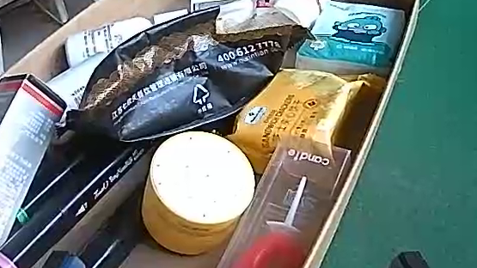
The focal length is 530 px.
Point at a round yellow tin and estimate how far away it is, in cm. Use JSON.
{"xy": [197, 190], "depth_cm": 19.7}
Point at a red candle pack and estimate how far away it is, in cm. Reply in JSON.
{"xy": [277, 250], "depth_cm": 18.9}
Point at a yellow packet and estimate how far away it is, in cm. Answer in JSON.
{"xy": [302, 108], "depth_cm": 24.3}
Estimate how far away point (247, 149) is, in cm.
23.6
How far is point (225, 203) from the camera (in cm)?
19.7
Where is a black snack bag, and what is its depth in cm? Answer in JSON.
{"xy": [182, 87], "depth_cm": 24.3}
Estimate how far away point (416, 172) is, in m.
0.243
